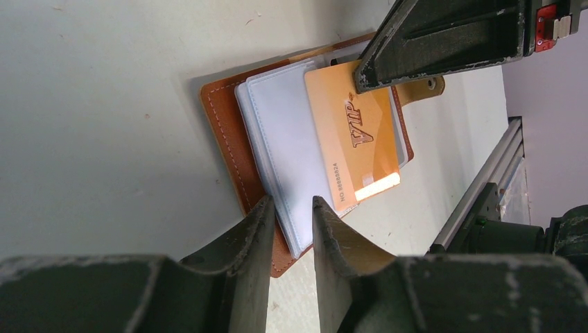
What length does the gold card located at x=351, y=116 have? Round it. I'd guess 3 inches.
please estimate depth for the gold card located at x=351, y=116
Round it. I'd say 7 inches.
